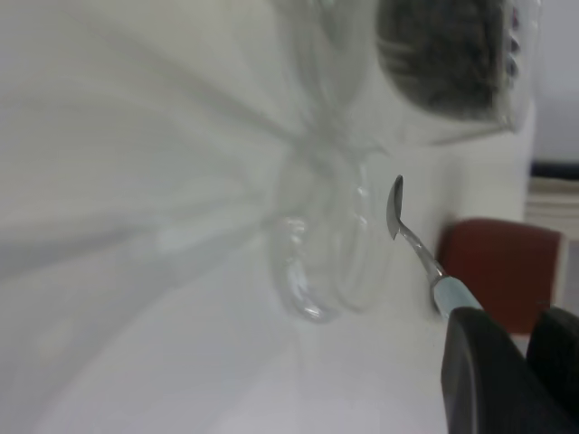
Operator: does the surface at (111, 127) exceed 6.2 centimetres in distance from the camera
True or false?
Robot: true
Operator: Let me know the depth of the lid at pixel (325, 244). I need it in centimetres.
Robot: 25.7 centimetres
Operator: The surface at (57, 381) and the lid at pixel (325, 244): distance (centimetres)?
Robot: 14.5 centimetres
